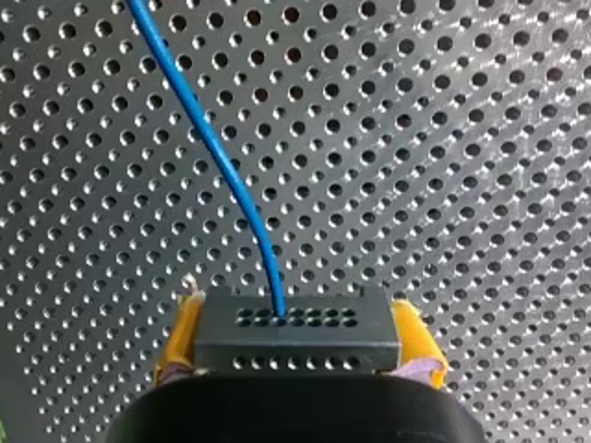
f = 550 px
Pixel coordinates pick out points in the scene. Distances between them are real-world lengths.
How far from pixel x=584, y=257 is pixel x=364, y=67? Answer: 0.189 metres
Please report the distance between the lens and pixel x=590, y=366. Answer: 0.397 metres
How far off is pixel x=364, y=67 from whoever took this picture? Answer: 0.307 metres
Camera distance of pixel x=96, y=379? Answer: 0.414 metres
